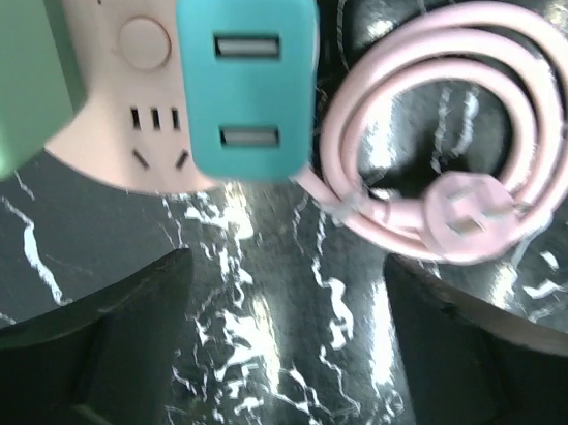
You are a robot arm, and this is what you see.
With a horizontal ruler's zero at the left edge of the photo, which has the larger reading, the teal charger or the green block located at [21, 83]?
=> the teal charger
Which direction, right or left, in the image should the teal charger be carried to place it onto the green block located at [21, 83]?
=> left
